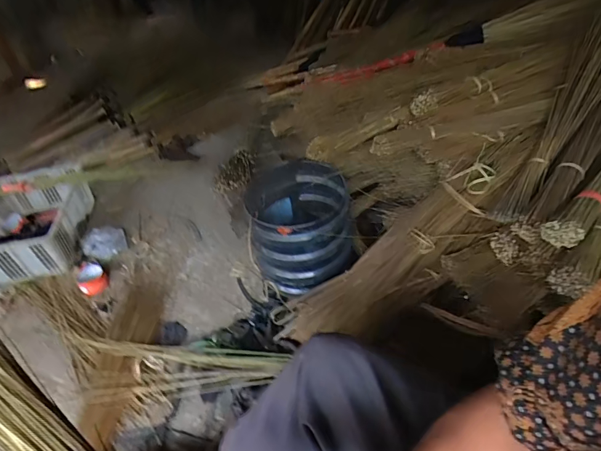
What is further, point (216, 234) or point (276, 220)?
point (216, 234)

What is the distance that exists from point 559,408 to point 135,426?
829 mm

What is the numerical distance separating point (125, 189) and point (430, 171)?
997 mm

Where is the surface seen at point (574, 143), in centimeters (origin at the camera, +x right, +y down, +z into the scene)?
(59.8, -17.8, 83.7)

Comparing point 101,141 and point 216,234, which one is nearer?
point 216,234

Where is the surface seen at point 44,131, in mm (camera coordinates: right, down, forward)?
(-1157, -425, 1736)

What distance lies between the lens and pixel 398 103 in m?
1.103

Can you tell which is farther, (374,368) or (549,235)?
(549,235)

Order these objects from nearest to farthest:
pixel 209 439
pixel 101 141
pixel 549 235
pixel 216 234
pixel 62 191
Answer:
pixel 549 235 < pixel 209 439 < pixel 216 234 < pixel 62 191 < pixel 101 141

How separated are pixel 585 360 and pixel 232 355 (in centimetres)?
72.2

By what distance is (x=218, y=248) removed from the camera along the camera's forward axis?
119.7 cm

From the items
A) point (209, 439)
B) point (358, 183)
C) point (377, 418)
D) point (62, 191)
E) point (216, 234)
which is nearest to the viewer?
point (377, 418)

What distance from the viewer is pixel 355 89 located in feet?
3.394

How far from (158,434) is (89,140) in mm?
1380

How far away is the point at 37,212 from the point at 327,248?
114.7 centimetres

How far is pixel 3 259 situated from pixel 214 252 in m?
0.608

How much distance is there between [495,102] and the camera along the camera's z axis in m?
1.016

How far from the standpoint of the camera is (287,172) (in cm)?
99.7

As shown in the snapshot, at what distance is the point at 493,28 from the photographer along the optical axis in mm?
1399

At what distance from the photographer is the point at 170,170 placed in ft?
4.868

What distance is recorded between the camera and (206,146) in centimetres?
165.3

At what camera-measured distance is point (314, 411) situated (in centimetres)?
50.2

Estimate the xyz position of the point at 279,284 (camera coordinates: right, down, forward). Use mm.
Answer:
(-55, 153, 987)
